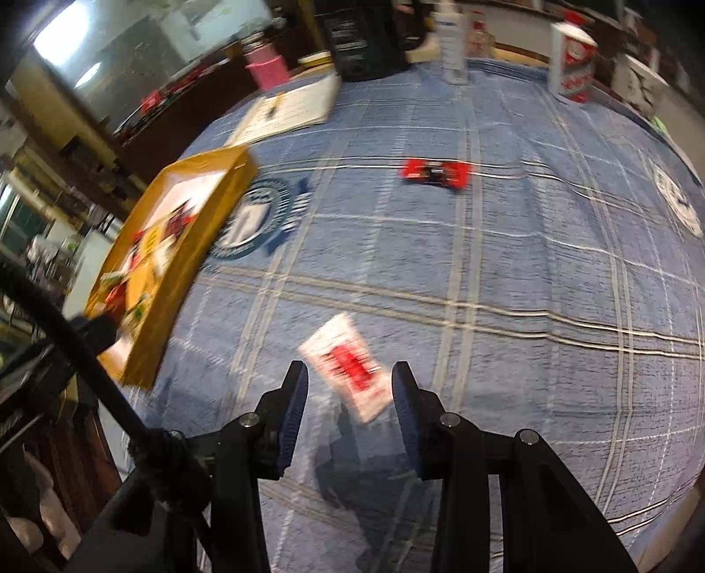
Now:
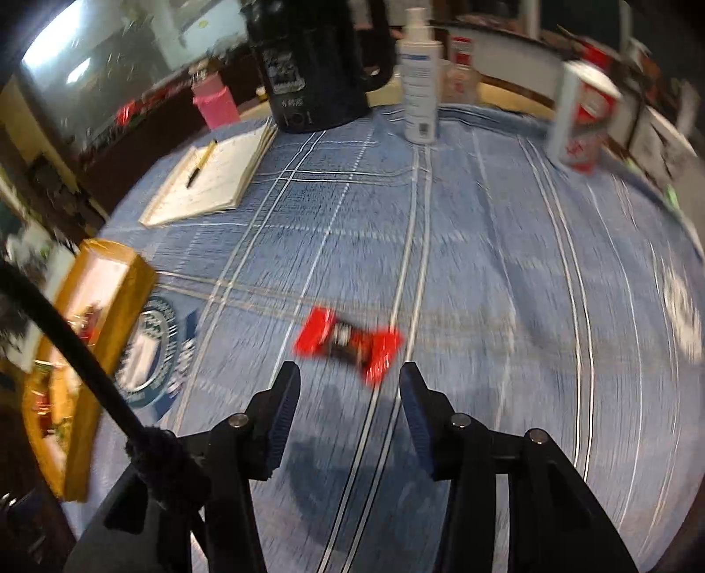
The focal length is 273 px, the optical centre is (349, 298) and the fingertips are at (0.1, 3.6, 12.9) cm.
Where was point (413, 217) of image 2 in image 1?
[464, 120]
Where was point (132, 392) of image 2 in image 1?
[238, 246]
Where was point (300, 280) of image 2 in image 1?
[396, 150]
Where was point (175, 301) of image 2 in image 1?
[283, 177]
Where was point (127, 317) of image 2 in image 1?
[232, 197]
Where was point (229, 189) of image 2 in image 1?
[314, 112]
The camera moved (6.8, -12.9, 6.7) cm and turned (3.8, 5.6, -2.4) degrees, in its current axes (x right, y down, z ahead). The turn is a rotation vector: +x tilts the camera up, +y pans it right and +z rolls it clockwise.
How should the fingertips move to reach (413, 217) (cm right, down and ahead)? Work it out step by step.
Same point in image 1: (464, 120)
Lens distortion: too large to triangulate
Estimated depth ≈ 22.1 cm
Right of the camera ≈ 5.4 cm
Down from the camera ≈ -6.9 cm
Offset = (right, down, depth) - fingertips = (5.4, -6.9, 22.1) - (0.1, 3.6, 12.9) = (5.3, -10.5, 9.2) cm
Would closing now pinch that exact spot? no
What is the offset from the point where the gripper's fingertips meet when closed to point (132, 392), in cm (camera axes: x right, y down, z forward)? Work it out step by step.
Same point in image 1: (238, 246)
Lens distortion: too large to triangulate
Estimated depth ≈ 18.4 cm
Right of the camera ≈ -20.4 cm
Down from the camera ≈ 8.8 cm
Offset = (right, down, depth) - fingertips = (-20.4, 8.8, 18.4) - (0.1, 3.6, 12.9) = (-20.5, 5.2, 5.5) cm
Would closing now pinch that exact spot? no
